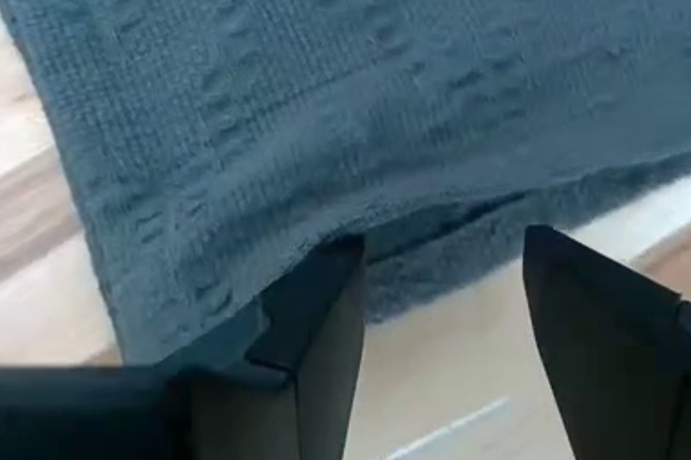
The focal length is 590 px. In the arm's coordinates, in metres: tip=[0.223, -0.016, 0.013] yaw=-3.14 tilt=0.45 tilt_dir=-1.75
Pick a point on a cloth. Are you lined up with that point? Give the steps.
Cloth: at (404, 33)
Going straight down, the gripper lands at: (435, 249)
Error right in the picture ~ -0.008 m
Error up in the picture ~ 0.048 m
Picture right, in the arm's axes = (cos(yaw), sin(yaw)) = (cos(-3.14), sin(-3.14)) = (-1.000, -0.002)
Picture up, in the arm's axes = (-sin(yaw), cos(yaw)) = (0.002, -1.000)
Move = error right * picture right + error up * picture up = -0.008 * (-1.000, -0.002) + 0.048 * (0.002, -1.000) = (0.008, -0.048) m
Goal = tip + move = (0.223, -0.016) + (0.008, -0.048) = (0.231, -0.064) m
Length of the move = sqrt(0.008**2 + (-0.048)**2) = 0.049 m
Lined up (within 0.02 m)? 0.049 >= 0.02, so no
